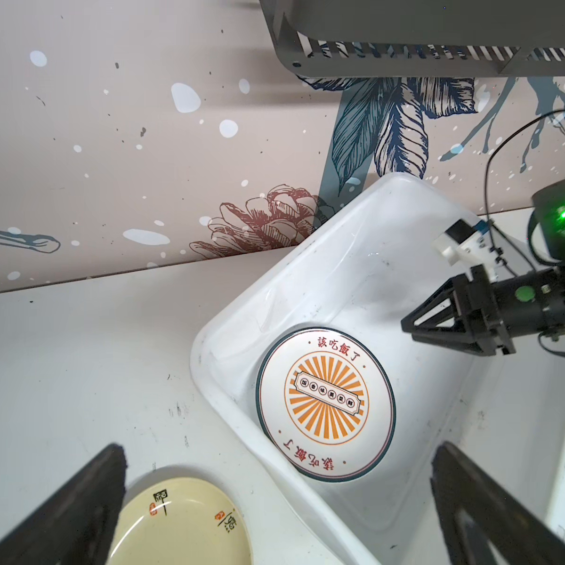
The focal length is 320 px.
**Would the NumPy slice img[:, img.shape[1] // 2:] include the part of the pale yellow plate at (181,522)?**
no

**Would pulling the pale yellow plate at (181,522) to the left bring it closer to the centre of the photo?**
no

